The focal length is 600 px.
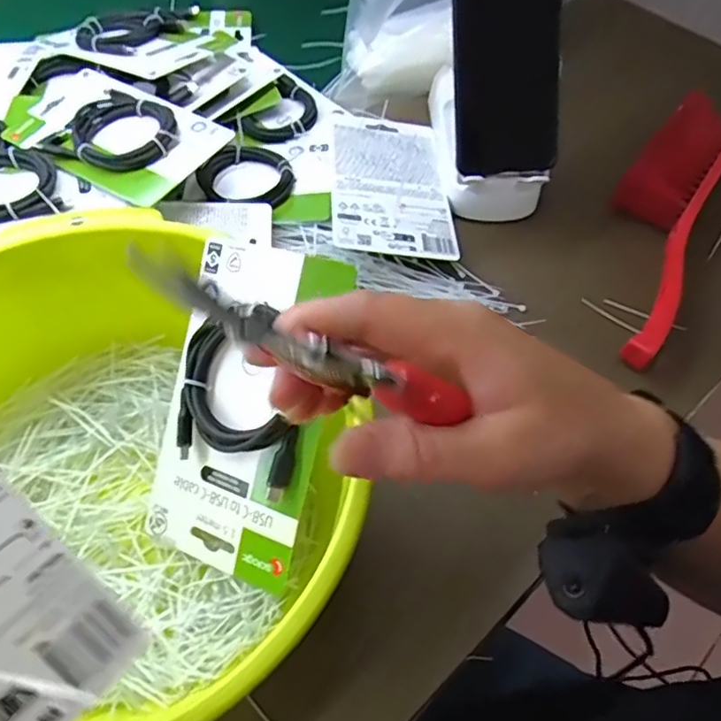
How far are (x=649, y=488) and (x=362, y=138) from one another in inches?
16.19

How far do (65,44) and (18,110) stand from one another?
0.274ft

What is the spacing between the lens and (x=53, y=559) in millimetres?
204

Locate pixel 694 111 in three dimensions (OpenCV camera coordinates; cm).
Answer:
(29.5, -21.9, 53.0)

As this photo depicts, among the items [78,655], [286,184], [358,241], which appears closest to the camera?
[78,655]

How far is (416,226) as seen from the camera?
0.481m

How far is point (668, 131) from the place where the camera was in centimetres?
51.5

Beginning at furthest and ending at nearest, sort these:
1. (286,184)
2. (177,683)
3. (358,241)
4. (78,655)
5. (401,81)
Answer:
1. (401,81)
2. (286,184)
3. (358,241)
4. (177,683)
5. (78,655)

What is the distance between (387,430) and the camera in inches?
7.48

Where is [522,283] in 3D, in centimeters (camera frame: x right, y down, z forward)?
(12.9, -6.1, 47.7)

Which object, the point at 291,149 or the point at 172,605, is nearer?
the point at 172,605

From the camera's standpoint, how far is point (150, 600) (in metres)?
0.326

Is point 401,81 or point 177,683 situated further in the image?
point 401,81

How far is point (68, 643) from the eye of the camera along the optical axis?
0.195 m

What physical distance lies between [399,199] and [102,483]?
310 mm

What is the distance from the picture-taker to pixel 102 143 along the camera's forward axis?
475 mm

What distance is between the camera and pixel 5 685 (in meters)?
0.180

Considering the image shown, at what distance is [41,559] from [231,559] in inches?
5.53

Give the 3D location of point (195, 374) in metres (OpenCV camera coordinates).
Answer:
(-0.092, 0.008, 0.335)

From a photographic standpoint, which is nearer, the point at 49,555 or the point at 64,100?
the point at 49,555

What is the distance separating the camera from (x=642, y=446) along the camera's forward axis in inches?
9.16

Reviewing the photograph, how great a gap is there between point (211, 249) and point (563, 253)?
0.309 m

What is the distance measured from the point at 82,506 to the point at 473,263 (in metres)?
0.331
